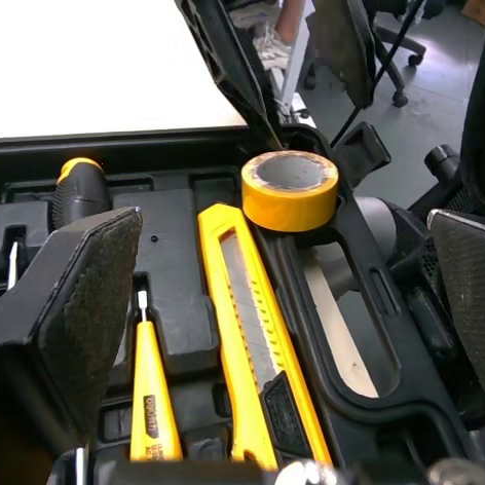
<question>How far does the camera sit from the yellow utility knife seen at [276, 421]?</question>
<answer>around 6.0 inches</answer>
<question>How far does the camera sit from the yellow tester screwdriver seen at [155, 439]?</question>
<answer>around 5.6 inches</answer>
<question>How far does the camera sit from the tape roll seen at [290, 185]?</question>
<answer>around 8.3 inches</answer>
